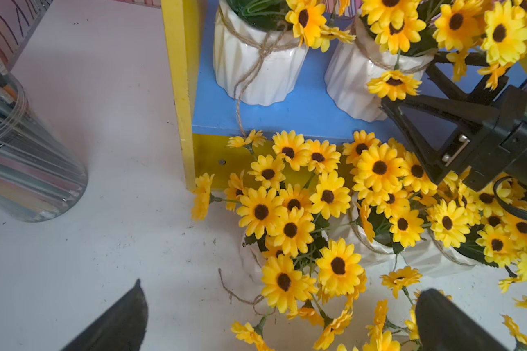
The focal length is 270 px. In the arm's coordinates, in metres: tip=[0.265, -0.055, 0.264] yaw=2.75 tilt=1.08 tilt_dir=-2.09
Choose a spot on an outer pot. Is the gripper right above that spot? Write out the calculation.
Outer pot: pixel (255, 68)
Spot straight below the gripper: (237, 326)
Gap right in the image ≈ -0.008 m, after correcting for the viewing angle (in raw pixels, the point is right of the landing spot)
Gap up in the image ≈ 0.174 m
Image right, in the arm's axes = (cos(yaw), sin(yaw)) = (cos(2.75), sin(2.75)) = (-0.924, 0.382)
Image up, in the arm's axes = (-sin(yaw), cos(yaw)) = (-0.382, -0.924)
Move = gap right × image right + gap up × image up = -0.008 × (-0.924, 0.382) + 0.174 × (-0.382, -0.924) = (-0.059, -0.164) m
Goal = tip + move = (0.265, -0.055) + (-0.059, -0.164) = (0.206, -0.219) m
Distance to move = √((-0.059)² + (-0.164)²) = 0.174 m
Lined up (within 0.02 m)? 0.174 ≥ 0.02, so no
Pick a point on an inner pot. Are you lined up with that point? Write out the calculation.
Inner pot: pixel (353, 86)
Spot straight below the gripper: (237, 326)
Gap right in the image ≈ 0.091 m
Gap up in the image ≈ 0.189 m
Image right, in the arm's axes = (cos(yaw), sin(yaw)) = (cos(2.75), sin(2.75)) = (-0.924, 0.382)
Image up, in the arm's axes = (-sin(yaw), cos(yaw)) = (-0.382, -0.924)
Move = gap right × image right + gap up × image up = 0.091 × (-0.924, 0.382) + 0.189 × (-0.382, -0.924) = (-0.156, -0.140) m
Goal = tip + move = (0.265, -0.055) + (-0.156, -0.140) = (0.109, -0.195) m
Distance to move = √((-0.156)² + (-0.140)²) = 0.210 m
Lined up (within 0.02 m)? 0.210 ≥ 0.02, so no
